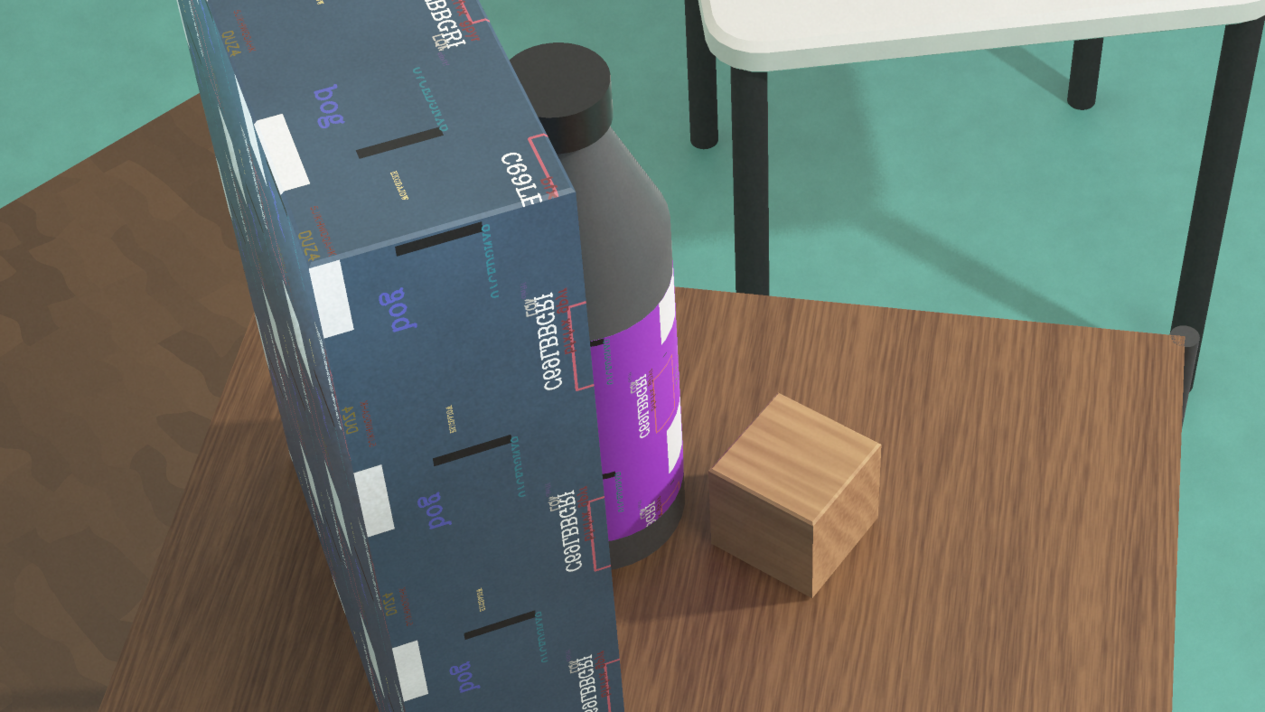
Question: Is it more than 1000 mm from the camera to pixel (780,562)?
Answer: no

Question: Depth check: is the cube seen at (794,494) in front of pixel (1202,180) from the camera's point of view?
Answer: yes

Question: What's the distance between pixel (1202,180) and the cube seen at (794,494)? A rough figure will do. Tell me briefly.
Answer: Just about 1273 mm.

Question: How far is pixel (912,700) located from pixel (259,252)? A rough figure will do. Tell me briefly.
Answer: About 241 mm apart.

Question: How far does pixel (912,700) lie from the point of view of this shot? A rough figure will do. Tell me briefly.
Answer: It's about 699 mm away.

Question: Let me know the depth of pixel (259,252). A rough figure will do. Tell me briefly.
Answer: Maybe 602 mm.

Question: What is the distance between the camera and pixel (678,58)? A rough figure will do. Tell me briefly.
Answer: 2417 mm from the camera.

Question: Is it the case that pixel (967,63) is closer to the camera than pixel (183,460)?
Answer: no

